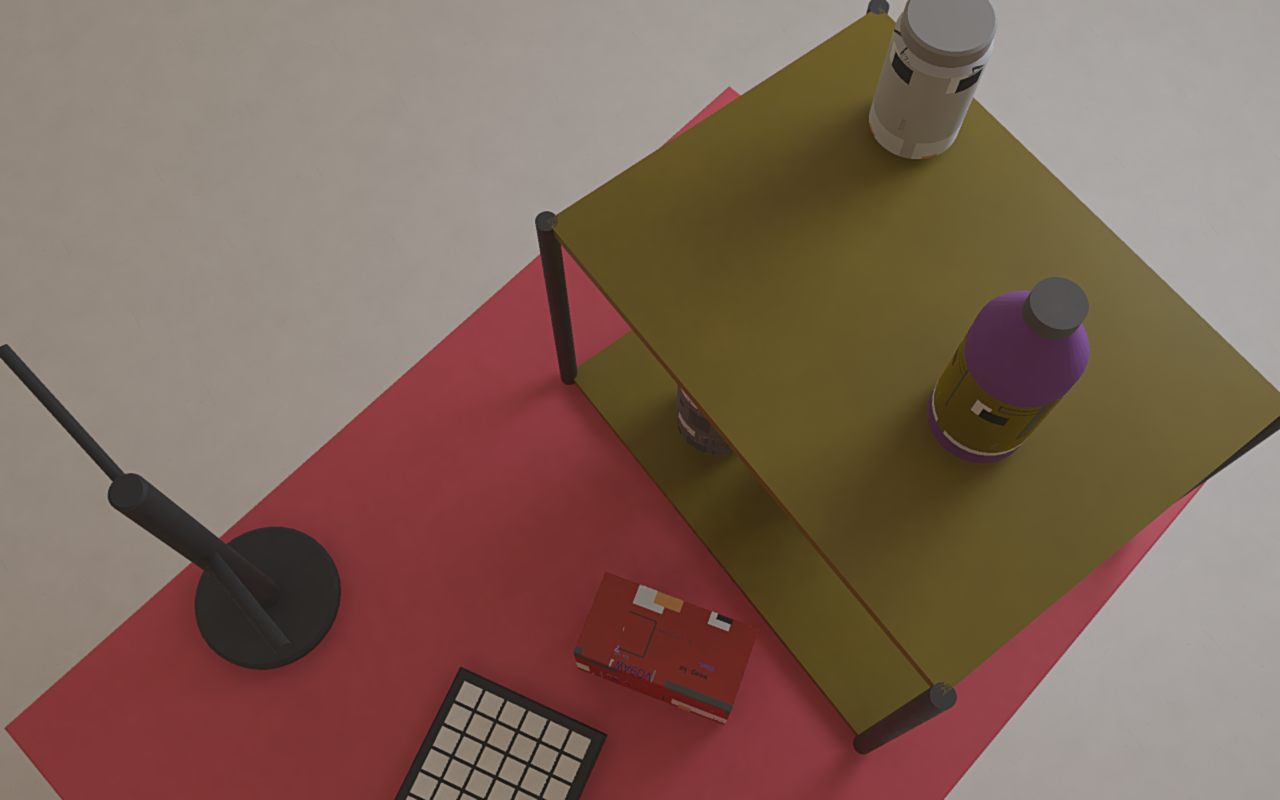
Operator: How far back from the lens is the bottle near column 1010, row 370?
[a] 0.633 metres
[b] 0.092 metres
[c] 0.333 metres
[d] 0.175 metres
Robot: a
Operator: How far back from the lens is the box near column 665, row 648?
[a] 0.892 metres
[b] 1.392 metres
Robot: a
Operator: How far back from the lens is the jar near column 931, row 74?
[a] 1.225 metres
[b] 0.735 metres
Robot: b
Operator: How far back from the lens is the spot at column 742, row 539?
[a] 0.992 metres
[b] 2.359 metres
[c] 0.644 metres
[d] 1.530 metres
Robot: a
